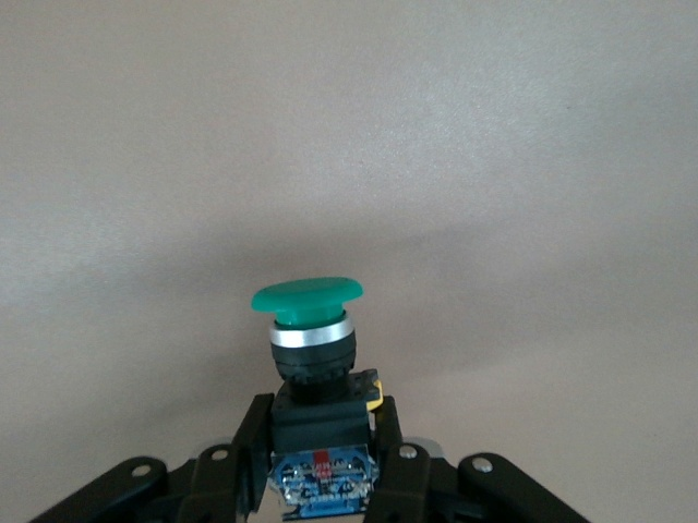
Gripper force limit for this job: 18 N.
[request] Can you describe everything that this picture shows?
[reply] A push button with a rounded green top, a silver ring and a dark body is at the black gripper's fingers. Below the button is a clear blue-tinted section with a bit of red inside, and there is a small yellow part at the side. The background is a plain greyish surface with soft shadows.
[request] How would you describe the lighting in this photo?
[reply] Dim and soft, with faint shadows
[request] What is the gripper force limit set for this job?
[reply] 18 N
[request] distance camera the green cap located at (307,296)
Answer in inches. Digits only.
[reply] 5.6
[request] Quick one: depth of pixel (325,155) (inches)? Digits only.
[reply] 8.5
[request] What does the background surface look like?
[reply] Plain, smooth and greyish-beige
